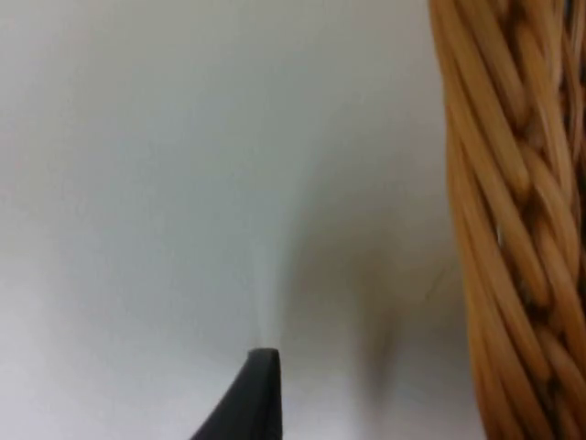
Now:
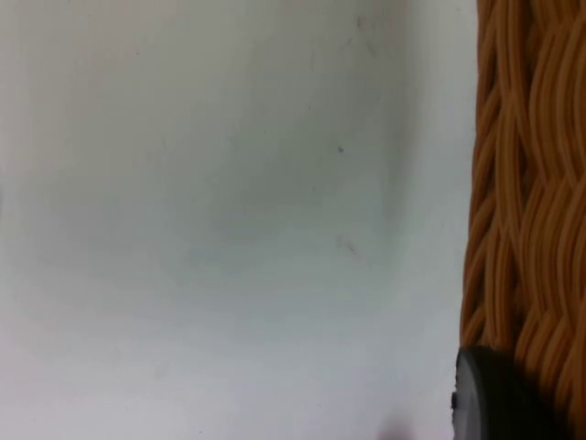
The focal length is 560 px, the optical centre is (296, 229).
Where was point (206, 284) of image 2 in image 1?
out of view
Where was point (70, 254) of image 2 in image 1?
out of view
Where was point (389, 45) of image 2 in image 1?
out of view
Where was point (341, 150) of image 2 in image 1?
out of view
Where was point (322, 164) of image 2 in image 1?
out of view
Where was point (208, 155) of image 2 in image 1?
out of view
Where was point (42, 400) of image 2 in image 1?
out of view
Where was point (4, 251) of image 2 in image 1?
out of view
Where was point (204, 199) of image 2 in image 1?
out of view
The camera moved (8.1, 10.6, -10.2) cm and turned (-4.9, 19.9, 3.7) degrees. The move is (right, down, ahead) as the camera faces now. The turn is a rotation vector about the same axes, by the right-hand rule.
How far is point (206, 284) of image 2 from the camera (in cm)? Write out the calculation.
Match in image 1: out of view, so can't triangulate
Depth by eye ≈ 29.5 cm
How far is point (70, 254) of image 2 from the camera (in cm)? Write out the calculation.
Match in image 1: out of view, so can't triangulate
Depth by eye ≈ 26.2 cm
